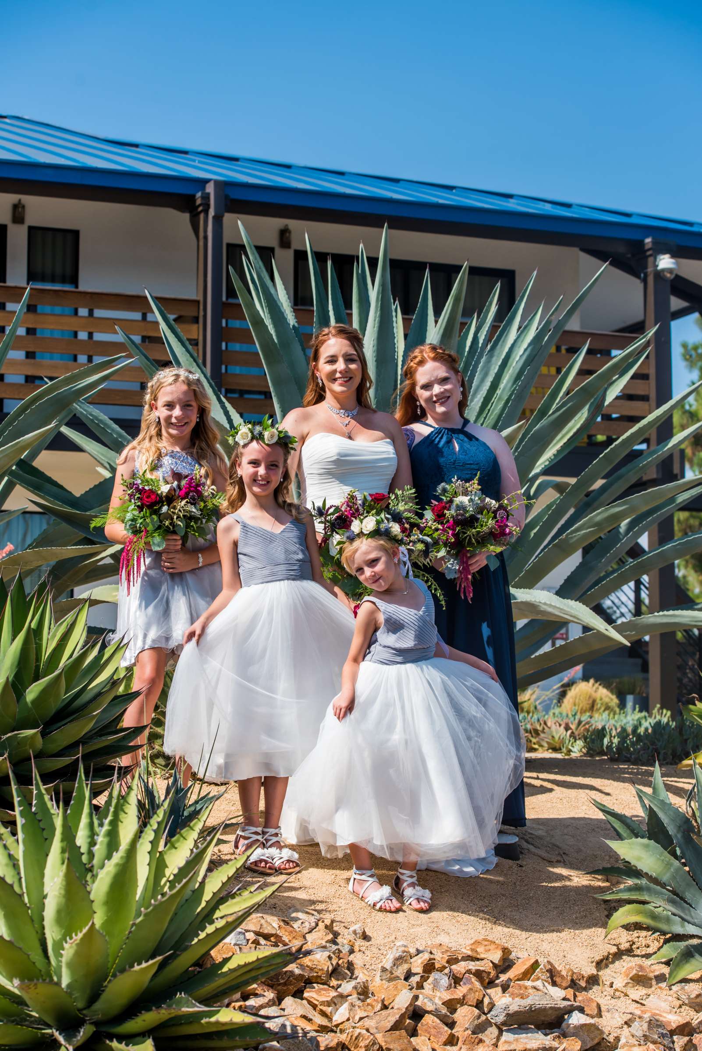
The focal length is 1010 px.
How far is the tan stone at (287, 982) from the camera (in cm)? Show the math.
Edges: (263, 983), (306, 974)
Physical size ~ 11.6 cm
Size in the image = sqrt((306 - 263)**2 + (983 - 974)**2) = 44 px
Depth = focal length * physical size / size in the image = 1010 * 11.6 / 44 = 266.3 cm
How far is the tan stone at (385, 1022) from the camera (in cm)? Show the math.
Edges: (358, 1027), (408, 1016)
Physical size ~ 13.0 cm
Size in the image = sqrt((408 - 358)**2 + (1027 - 1016)**2) = 51 px
Depth = focal length * physical size / size in the image = 1010 * 13.0 / 51 = 257.5 cm
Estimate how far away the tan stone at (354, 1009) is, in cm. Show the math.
Edges: (333, 1027), (380, 1000)
Physical size ~ 13.9 cm
Size in the image = sqrt((380 - 333)**2 + (1027 - 1000)**2) = 54 px
Depth = focal length * physical size / size in the image = 1010 * 13.9 / 54 = 260.0 cm
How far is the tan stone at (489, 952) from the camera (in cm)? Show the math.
Edges: (467, 944), (509, 957)
Physical size ~ 12.8 cm
Size in the image = sqrt((509 - 467)**2 + (957 - 944)**2) = 44 px
Depth = focal length * physical size / size in the image = 1010 * 12.8 / 44 = 293.8 cm
